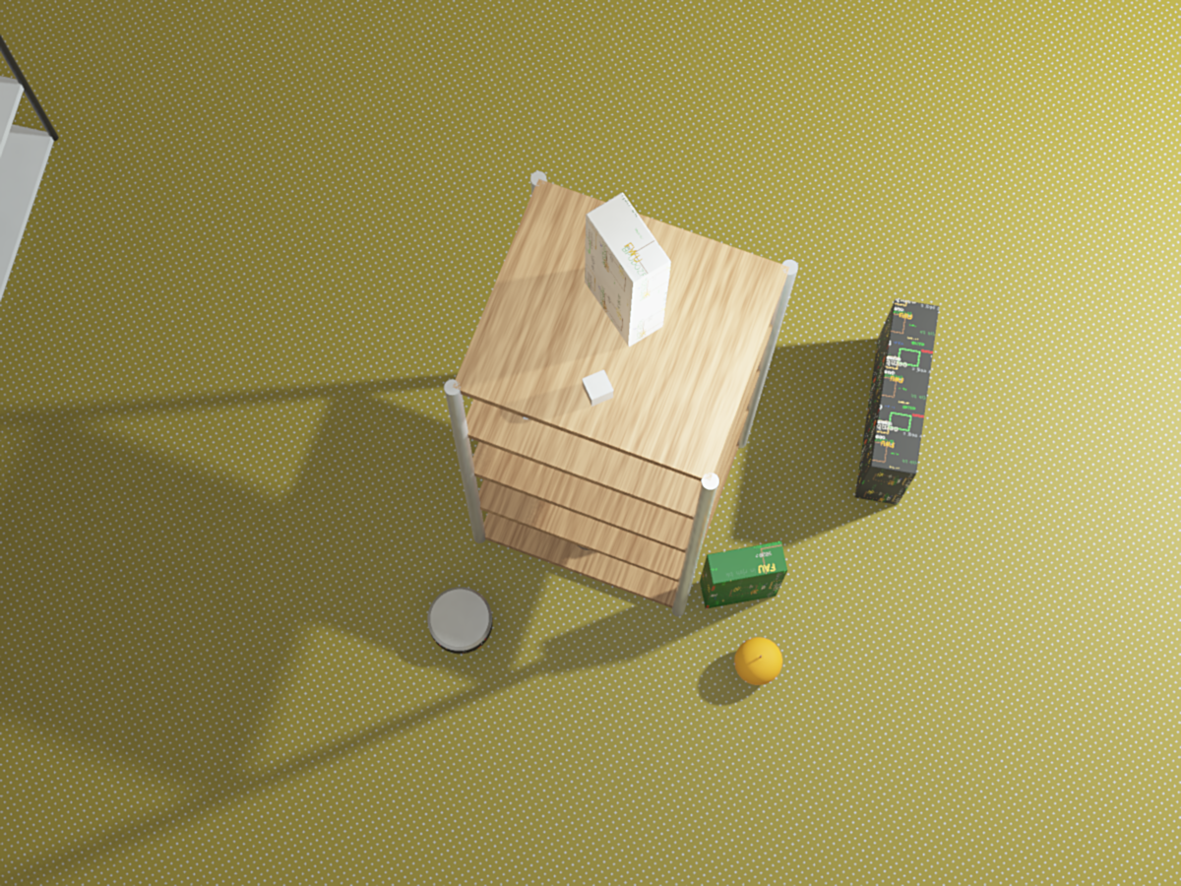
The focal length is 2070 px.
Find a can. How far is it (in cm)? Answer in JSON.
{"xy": [460, 620], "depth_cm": 271.6}
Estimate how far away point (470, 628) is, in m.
2.714
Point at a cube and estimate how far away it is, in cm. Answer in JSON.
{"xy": [597, 388], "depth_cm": 211.8}
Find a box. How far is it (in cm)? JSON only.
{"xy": [625, 269], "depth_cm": 197.9}
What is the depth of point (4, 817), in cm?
267.5
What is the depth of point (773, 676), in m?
2.693
